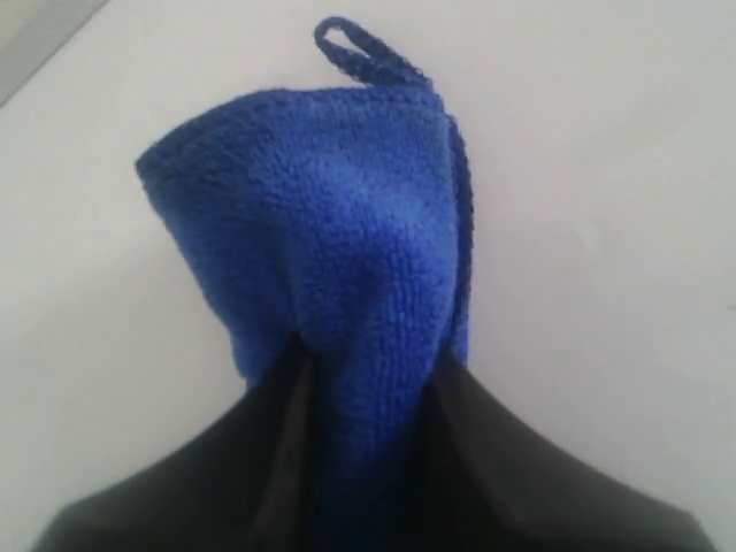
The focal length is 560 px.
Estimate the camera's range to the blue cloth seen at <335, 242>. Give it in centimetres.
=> I'd estimate 10.0cm.
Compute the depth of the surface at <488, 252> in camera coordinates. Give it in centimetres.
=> Looks like 14.9cm.
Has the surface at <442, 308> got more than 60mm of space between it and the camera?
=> Yes
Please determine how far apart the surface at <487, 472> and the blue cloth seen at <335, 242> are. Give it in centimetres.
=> approx 4.7cm
